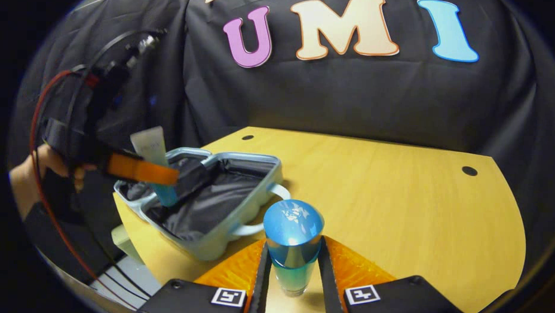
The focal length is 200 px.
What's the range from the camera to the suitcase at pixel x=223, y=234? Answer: about 29.8 cm
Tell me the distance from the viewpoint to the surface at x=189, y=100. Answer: about 103.9 cm
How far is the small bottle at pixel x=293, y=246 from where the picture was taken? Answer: about 9.3 cm
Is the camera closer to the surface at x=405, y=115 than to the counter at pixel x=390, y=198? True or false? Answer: false
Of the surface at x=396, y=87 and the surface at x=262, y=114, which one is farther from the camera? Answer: the surface at x=262, y=114
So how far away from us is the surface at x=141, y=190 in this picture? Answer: about 54.6 cm
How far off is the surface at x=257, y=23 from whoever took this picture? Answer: about 64.0 cm
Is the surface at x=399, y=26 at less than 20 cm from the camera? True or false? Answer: false
